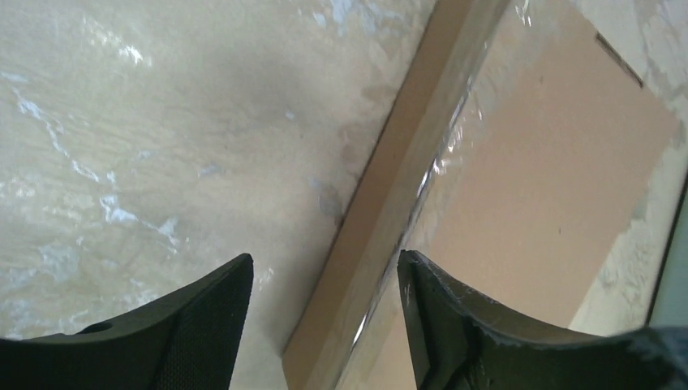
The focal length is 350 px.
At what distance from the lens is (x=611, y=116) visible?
0.672ft

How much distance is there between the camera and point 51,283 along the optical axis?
167mm

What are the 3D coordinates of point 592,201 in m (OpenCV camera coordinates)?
(0.156, 0.002, 0.222)

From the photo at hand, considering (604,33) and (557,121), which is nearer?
(557,121)

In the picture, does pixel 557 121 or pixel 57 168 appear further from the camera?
pixel 557 121

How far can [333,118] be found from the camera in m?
0.202

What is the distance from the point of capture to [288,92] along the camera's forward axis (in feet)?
0.615

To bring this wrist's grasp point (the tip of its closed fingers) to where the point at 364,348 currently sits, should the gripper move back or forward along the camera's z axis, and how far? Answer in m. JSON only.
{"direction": "forward", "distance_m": 0.030}

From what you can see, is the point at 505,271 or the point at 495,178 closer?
the point at 495,178

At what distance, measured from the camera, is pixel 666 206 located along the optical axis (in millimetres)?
393

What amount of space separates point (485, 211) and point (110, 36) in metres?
0.195

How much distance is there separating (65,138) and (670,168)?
0.523 meters

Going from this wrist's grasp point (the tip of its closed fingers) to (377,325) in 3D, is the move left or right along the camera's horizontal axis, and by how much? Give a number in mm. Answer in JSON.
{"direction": "right", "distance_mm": 22}

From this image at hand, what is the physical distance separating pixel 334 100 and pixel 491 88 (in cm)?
8.3

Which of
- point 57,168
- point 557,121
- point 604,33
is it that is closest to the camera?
point 57,168

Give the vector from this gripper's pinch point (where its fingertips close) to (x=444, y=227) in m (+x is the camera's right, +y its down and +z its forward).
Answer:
(0.055, -0.009, 0.026)

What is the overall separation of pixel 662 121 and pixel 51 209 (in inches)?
13.98

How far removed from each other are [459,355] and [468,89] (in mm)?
123

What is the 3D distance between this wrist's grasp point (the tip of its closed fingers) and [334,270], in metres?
0.067

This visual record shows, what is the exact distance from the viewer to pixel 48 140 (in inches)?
5.94

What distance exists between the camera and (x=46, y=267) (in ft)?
0.538

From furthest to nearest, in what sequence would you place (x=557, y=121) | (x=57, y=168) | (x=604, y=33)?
(x=604, y=33) > (x=557, y=121) > (x=57, y=168)

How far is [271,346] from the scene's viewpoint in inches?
9.00

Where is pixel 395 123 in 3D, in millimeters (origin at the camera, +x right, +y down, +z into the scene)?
(27, -44, 207)

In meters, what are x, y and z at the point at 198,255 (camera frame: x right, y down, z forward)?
(-0.084, 0.032, 0.192)

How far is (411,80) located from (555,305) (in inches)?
7.15

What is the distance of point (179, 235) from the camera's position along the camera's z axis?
185 millimetres
